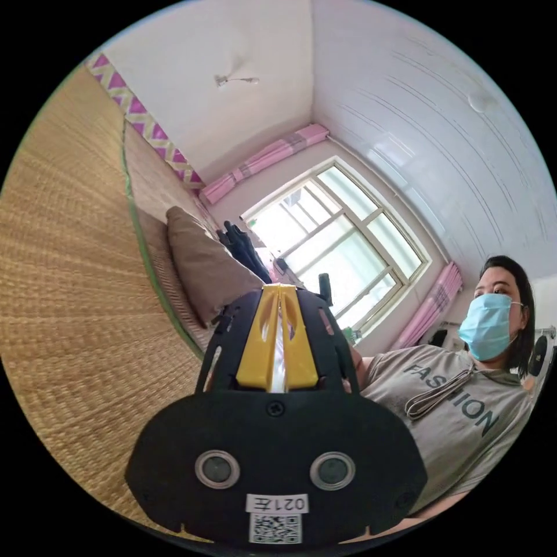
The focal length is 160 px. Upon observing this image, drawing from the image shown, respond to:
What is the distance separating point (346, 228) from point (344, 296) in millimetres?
1210

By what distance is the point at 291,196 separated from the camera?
283.4 cm

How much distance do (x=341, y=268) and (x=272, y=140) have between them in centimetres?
283.7

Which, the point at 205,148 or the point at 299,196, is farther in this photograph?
the point at 299,196

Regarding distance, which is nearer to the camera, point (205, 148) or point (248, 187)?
point (205, 148)

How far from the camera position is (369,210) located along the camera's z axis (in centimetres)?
265.1

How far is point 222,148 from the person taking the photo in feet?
6.923

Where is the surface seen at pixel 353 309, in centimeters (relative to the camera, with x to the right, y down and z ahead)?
(121.0, 42.7, 257.9)

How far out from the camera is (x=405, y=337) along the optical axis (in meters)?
2.294

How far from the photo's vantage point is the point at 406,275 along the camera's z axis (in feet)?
8.301

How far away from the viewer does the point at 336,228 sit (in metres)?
2.708

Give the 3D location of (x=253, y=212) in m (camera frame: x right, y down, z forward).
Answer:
(-0.507, -1.286, 2.743)

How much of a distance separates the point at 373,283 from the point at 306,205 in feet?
6.089

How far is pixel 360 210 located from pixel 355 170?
2.736ft

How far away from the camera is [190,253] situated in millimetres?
466

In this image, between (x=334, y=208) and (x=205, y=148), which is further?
(x=334, y=208)

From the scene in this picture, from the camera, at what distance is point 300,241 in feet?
8.989

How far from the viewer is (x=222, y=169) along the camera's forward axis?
99.43 inches

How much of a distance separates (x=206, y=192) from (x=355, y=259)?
2.828 meters

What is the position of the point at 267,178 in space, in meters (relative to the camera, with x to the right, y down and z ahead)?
(-0.254, -1.934, 2.638)

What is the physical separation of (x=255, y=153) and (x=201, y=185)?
120.8 centimetres
